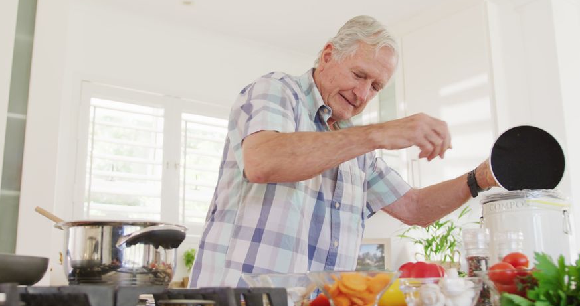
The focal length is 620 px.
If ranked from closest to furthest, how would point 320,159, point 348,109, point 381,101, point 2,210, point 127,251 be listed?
point 127,251, point 320,159, point 348,109, point 2,210, point 381,101

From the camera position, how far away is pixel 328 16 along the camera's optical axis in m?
4.30

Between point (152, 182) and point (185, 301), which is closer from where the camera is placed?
point (185, 301)

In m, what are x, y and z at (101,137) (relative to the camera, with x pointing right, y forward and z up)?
(-1.18, 3.87, 0.10)

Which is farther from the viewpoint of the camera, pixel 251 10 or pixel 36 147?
pixel 251 10

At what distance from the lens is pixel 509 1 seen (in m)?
4.12

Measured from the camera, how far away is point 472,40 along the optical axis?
3992 millimetres

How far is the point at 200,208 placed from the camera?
4.23m

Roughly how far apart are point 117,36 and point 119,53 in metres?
0.12

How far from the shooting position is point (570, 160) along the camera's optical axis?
375cm

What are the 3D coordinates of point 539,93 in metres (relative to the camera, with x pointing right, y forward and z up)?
(1.57, 3.91, 0.38)

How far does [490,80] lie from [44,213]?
3126mm

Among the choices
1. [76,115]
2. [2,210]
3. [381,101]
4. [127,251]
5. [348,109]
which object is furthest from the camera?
[381,101]

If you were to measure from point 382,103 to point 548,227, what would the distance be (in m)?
3.43

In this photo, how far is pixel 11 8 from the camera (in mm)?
2730

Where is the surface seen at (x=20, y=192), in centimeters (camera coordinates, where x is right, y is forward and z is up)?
(-115, 263, -17)

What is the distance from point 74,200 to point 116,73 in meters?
0.87

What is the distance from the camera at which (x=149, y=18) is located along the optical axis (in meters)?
4.23

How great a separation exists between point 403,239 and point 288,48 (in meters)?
1.72

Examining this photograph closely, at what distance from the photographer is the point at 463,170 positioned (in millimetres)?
4012

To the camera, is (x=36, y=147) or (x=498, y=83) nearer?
(x=36, y=147)

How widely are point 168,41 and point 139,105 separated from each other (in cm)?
53

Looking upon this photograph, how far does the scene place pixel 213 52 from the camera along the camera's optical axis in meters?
4.50
